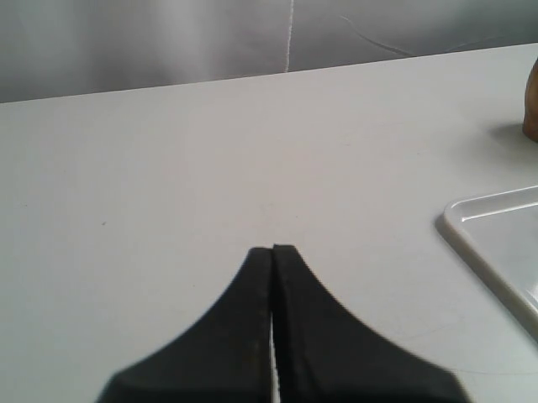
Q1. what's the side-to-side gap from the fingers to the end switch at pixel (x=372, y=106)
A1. I'd need a view that shows the end switch, and this one doesn't.

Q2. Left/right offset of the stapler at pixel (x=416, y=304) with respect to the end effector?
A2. I can't tell, because I don't see any stapler.

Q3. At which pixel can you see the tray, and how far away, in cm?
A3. (x=487, y=243), 35 cm

